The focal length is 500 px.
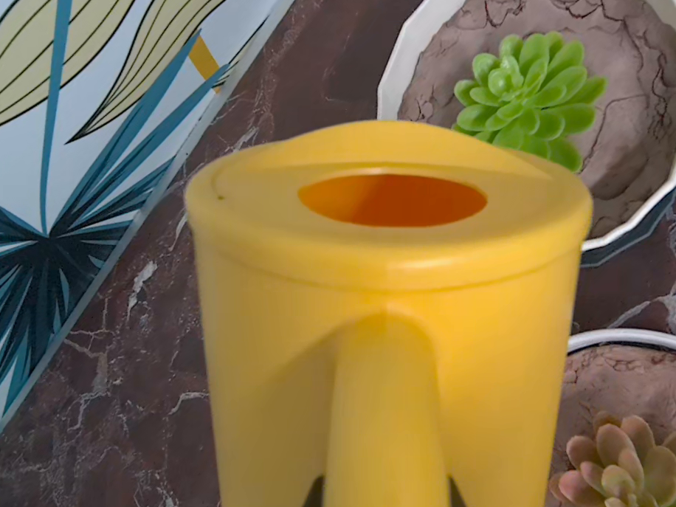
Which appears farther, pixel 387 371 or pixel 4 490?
pixel 4 490

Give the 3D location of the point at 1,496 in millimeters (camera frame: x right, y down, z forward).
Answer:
(-328, 221, 541)

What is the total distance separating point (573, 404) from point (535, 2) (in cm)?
17.5

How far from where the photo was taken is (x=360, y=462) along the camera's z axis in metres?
0.06

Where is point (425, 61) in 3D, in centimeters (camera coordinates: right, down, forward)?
(4.6, -9.2, 24.3)

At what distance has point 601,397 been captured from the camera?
20.6 cm

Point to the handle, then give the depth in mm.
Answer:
[381,463], 63 mm

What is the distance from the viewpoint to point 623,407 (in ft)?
0.66

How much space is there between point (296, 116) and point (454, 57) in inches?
7.87

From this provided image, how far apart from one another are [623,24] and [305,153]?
17.3cm

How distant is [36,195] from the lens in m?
0.44

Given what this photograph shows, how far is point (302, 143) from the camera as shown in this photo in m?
0.13

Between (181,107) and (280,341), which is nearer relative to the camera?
(280,341)

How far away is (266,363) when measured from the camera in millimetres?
95

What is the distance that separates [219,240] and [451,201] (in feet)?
0.18

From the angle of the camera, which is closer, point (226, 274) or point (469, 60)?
point (226, 274)

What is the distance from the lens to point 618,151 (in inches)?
7.98

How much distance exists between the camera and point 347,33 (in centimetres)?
39.8
